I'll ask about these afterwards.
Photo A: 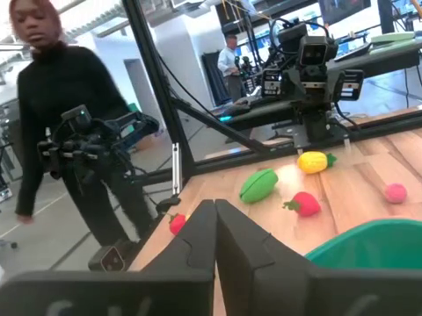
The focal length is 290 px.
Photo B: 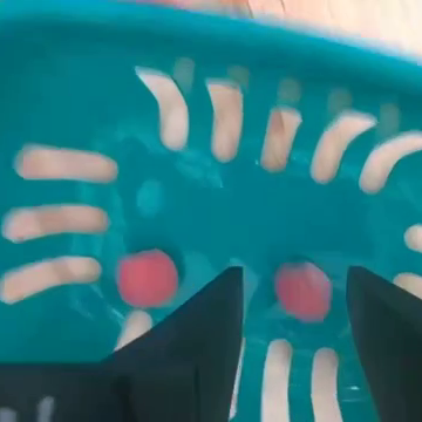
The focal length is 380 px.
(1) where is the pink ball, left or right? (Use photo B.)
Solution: left
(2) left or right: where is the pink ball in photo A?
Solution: right
